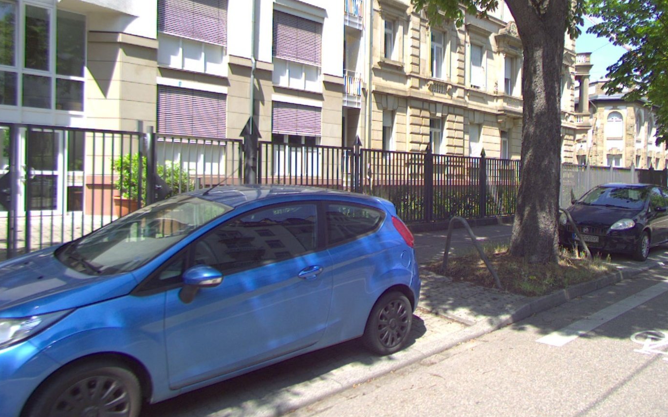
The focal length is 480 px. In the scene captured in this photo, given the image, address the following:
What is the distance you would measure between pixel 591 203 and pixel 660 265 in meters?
1.81

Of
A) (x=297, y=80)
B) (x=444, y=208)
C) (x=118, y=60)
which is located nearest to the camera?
(x=118, y=60)

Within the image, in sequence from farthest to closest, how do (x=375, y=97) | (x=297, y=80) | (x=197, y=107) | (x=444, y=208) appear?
(x=375, y=97), (x=297, y=80), (x=444, y=208), (x=197, y=107)

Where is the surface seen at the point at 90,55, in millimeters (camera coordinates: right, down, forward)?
(-6411, -3907, 12911)

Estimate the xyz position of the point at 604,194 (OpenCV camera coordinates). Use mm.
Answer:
(6560, -314, 11367)

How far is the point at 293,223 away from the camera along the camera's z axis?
414 centimetres

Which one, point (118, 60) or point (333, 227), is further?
point (118, 60)

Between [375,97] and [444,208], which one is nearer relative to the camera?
[444,208]

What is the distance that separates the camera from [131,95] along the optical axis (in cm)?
1318

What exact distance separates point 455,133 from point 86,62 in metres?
15.5

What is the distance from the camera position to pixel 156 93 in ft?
44.7

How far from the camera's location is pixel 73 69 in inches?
617

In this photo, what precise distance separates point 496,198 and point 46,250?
13.4 m

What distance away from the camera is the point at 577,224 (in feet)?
27.4

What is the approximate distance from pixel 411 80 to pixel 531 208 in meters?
13.8

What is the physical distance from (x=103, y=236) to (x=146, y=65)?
11.0 meters

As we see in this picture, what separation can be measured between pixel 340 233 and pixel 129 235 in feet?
6.12

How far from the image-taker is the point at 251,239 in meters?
4.76

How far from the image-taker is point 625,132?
38.5m

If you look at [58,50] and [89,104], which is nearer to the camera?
[89,104]

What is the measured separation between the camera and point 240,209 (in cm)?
360

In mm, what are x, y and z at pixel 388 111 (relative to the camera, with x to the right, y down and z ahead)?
(2307, -3930, 19926)

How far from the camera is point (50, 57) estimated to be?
1248cm
